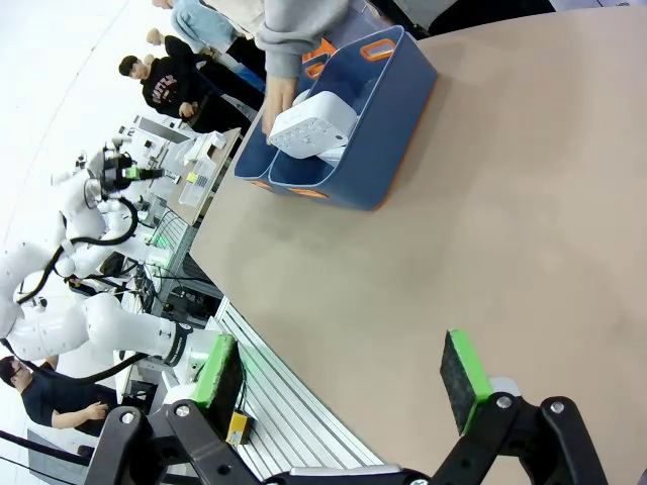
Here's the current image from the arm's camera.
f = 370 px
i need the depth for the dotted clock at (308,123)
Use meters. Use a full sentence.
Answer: The camera is separated from the dotted clock at (308,123) by 0.477 meters.
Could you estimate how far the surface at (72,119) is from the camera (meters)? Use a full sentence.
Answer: The surface at (72,119) sits 3.774 meters from the camera.
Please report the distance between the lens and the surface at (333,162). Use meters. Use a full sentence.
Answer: From where the picture was taken, the surface at (333,162) is about 0.557 meters away.
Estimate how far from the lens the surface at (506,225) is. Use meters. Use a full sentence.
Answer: The distance between the lens and the surface at (506,225) is 0.325 meters.
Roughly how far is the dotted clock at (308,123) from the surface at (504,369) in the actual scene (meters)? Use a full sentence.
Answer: Taking depth into account, the dotted clock at (308,123) and the surface at (504,369) are 0.384 meters apart.
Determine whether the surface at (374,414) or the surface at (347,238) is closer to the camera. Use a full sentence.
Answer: Of the surface at (374,414) and the surface at (347,238), the shallower in depth is the surface at (374,414).
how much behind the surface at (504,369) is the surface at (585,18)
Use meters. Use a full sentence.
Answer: The distance from the camera to the surface at (585,18) exceeds that to the surface at (504,369) by 0.042 meters.
